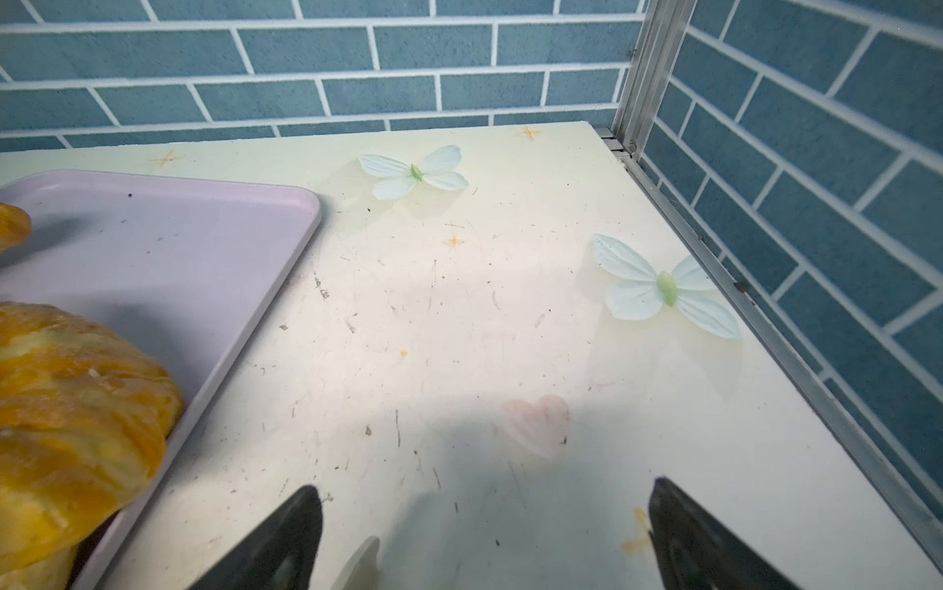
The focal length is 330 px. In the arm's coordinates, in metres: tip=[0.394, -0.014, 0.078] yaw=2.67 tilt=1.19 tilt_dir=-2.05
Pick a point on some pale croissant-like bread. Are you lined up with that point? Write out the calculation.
Pale croissant-like bread: at (90, 398)
Going straight down, the gripper lands at: (475, 543)
Offset right in the image ≈ -0.152 m
Offset up in the image ≈ 0.038 m
Image right, in the arm's axes = (cos(yaw), sin(yaw)) = (cos(2.67), sin(2.67)) = (-0.891, 0.454)
Image up, in the arm's axes = (-sin(yaw), cos(yaw)) = (-0.454, -0.891)
Move = offset right · image right + offset up · image up = -0.152 · (-0.891, 0.454) + 0.038 · (-0.454, -0.891) = (0.118, -0.103) m
Goal = tip + move = (0.394, -0.014) + (0.118, -0.103) = (0.512, -0.117) m
Distance to move = √(0.118² + (-0.103)²) = 0.157 m
Lined up (within 0.02 m)? 0.157 ≥ 0.02, so no
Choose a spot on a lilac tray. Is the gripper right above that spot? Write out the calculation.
Lilac tray: at (168, 259)
Going straight down, the gripper lands at: (475, 543)
Offset right in the image ≈ -0.221 m
Offset up in the image ≈ 0.161 m
Image right, in the arm's axes = (cos(yaw), sin(yaw)) = (cos(2.67), sin(2.67)) = (-0.891, 0.454)
Image up, in the arm's axes = (-sin(yaw), cos(yaw)) = (-0.454, -0.891)
Move = offset right · image right + offset up · image up = -0.221 · (-0.891, 0.454) + 0.161 · (-0.454, -0.891) = (0.124, -0.244) m
Goal = tip + move = (0.394, -0.014) + (0.124, -0.244) = (0.518, -0.258) m
Distance to move = √(0.124² + (-0.244)²) = 0.274 m
Lined up (within 0.02 m)? 0.274 ≥ 0.02, so no
